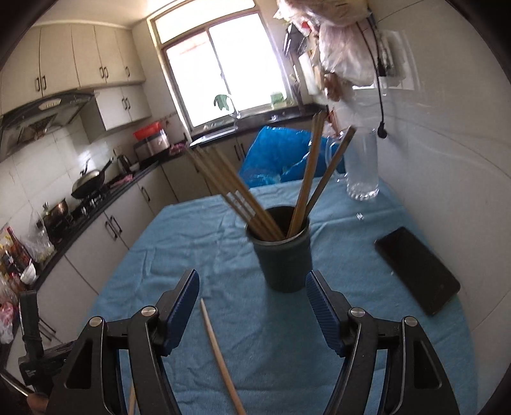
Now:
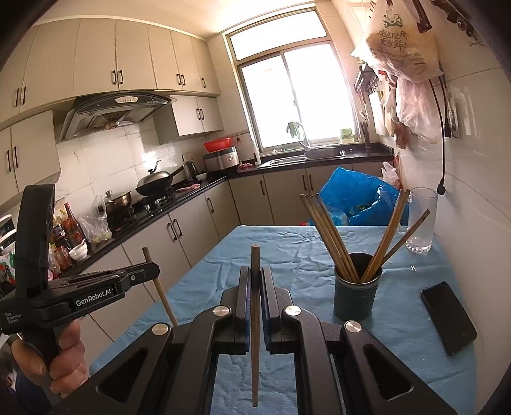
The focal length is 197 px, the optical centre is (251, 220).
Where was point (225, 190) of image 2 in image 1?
[159, 175]
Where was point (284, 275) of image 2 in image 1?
[207, 249]
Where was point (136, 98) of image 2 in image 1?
[59, 100]
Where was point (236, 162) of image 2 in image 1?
[166, 145]
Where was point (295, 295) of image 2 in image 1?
[219, 270]
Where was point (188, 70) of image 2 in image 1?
[112, 62]
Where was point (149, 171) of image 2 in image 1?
[81, 172]
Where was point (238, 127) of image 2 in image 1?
[166, 110]
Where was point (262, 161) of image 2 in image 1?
[193, 140]
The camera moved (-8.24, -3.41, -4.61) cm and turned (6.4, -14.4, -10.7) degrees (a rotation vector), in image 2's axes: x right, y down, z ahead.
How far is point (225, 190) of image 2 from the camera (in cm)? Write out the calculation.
In image 1: (159, 175)
Lens distortion: too large to triangulate
Depth by eye ~ 177.7 cm
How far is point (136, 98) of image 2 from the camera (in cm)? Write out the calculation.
In image 1: (59, 100)
Lens distortion: too large to triangulate
Depth by eye ~ 96.7 cm
